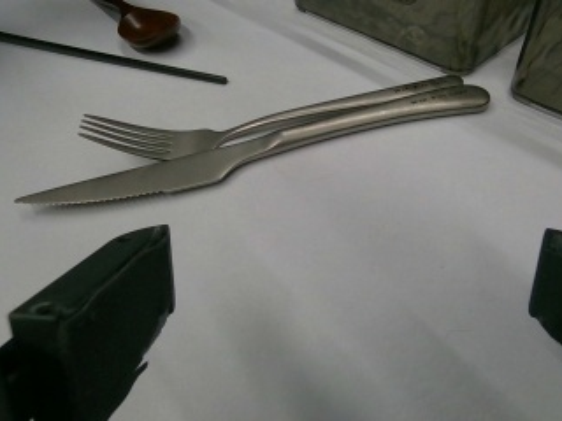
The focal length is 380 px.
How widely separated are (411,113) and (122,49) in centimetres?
21.9

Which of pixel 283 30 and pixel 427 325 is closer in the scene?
pixel 427 325

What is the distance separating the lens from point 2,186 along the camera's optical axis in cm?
20.8

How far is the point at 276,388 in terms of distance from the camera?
118 millimetres

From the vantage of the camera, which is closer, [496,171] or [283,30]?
[496,171]

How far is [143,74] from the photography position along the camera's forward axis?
0.846 feet

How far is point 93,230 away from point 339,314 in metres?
0.116

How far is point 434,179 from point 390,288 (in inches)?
2.18

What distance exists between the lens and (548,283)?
0.079m

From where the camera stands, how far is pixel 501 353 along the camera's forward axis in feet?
0.364

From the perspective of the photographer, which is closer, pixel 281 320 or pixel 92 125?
pixel 281 320

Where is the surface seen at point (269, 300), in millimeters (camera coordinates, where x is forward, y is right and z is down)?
(138, -4, 32)

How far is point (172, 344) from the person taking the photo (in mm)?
135

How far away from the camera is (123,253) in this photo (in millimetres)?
68

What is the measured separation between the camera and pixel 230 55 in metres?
0.254

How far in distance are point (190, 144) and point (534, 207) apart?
0.520ft

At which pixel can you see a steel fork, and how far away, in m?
[158,137], 0.203 m

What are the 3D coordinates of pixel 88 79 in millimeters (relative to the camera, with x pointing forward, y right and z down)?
(266, -128, -88)
